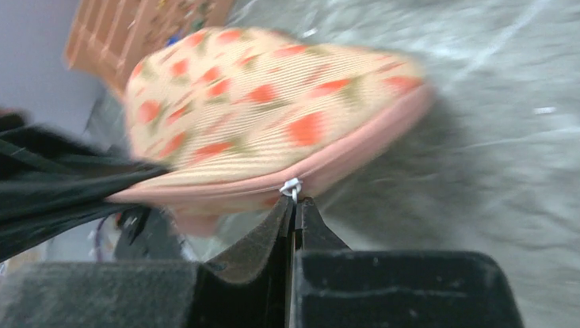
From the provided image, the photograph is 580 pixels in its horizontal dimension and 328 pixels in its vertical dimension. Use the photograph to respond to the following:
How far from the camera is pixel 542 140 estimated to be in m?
0.169

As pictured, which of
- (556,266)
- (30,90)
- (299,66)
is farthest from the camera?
(30,90)

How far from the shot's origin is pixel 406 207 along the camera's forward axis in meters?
0.217

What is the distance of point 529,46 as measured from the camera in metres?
0.181

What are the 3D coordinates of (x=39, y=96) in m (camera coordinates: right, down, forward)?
(-0.479, -0.130, 0.680)

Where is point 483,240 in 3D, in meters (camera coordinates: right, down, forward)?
(0.106, 0.042, 0.181)

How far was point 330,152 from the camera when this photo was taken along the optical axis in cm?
14.5

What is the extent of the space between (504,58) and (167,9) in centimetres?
34.3

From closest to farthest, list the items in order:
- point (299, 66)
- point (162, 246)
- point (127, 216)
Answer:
point (299, 66)
point (162, 246)
point (127, 216)

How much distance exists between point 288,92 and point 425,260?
175 mm

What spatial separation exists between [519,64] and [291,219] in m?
0.162

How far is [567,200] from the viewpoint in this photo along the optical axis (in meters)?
0.158

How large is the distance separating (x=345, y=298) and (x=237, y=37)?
25.0 cm

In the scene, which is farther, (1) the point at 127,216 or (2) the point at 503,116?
(1) the point at 127,216

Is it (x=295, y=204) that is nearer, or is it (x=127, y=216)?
(x=295, y=204)

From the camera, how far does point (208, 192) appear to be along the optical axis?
15.1 centimetres

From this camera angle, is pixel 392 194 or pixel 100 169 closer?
pixel 100 169

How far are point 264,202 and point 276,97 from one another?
0.072 metres

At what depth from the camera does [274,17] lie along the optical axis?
1.154ft

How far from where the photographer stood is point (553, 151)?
0.165 m

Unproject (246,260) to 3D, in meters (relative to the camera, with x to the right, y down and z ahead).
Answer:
(-0.010, 0.022, 0.079)

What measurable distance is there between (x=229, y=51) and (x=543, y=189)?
21.4cm

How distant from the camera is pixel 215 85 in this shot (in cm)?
23.7
